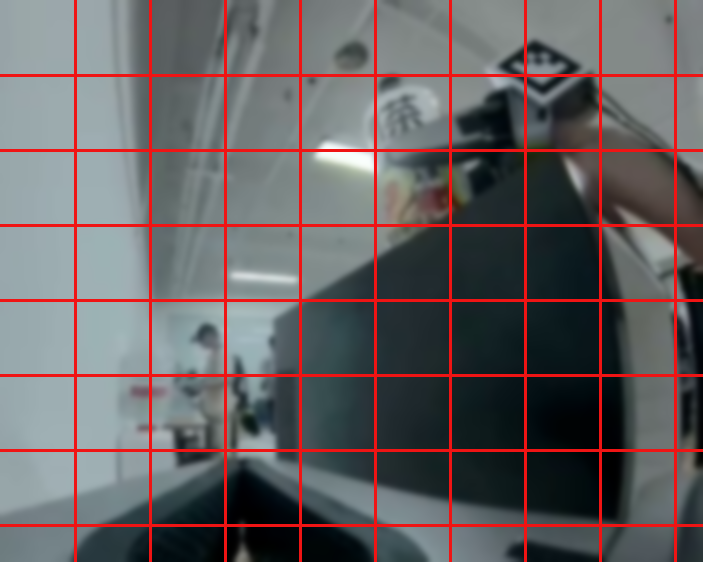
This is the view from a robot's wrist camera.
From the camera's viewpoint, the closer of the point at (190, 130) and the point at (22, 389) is the point at (22, 389).
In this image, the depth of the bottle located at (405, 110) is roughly 27.8 cm.
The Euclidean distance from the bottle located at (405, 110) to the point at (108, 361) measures 144.1 cm.
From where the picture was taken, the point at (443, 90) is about 299.1 cm away.
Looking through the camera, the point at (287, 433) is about 31.9 cm away.
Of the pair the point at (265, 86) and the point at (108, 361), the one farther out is the point at (265, 86).
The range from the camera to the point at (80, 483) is 50.1 cm.
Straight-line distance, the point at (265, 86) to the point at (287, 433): 308.0 cm.
